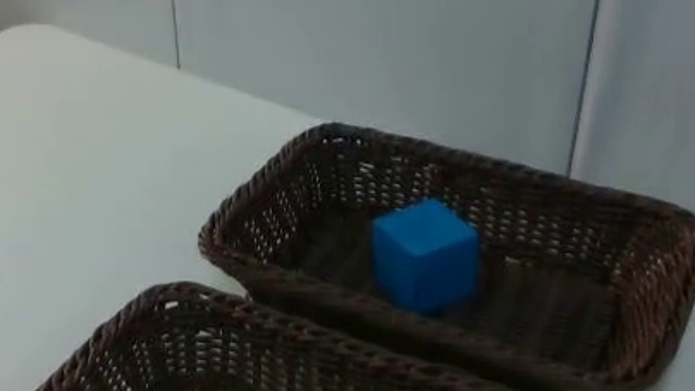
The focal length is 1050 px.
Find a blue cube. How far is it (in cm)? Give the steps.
Position in the image: (422, 245)
Edge pixels: (374, 256), (479, 256)
Size in pixels = 479 - 374 = 105 px
True size ≈ 6.7 cm
Depth = focal length × true size / size in pixels = 1050 × 6.7 / 105 = 67.0 cm
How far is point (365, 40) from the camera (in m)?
0.85
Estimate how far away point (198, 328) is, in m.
0.64
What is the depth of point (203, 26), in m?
0.96
